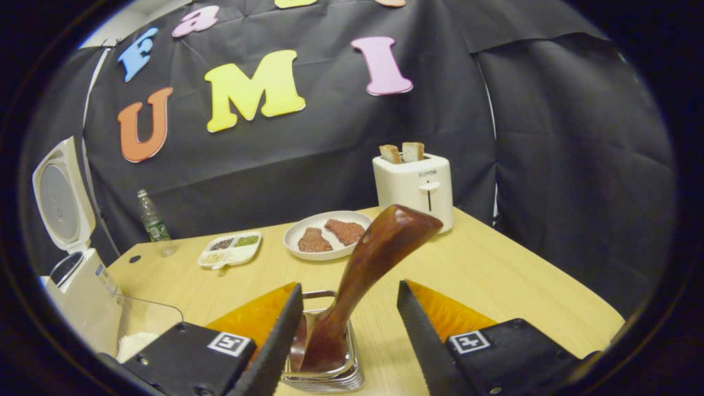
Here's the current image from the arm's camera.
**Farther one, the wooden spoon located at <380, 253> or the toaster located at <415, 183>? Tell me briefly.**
That's the toaster.

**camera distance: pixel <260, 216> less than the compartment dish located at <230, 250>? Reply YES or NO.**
NO.

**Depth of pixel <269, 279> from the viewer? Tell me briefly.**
Roughly 35.4 cm.

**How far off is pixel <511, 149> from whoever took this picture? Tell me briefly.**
Roughly 68.6 cm.

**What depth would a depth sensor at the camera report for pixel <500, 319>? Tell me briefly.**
I'd estimate 18.3 cm.

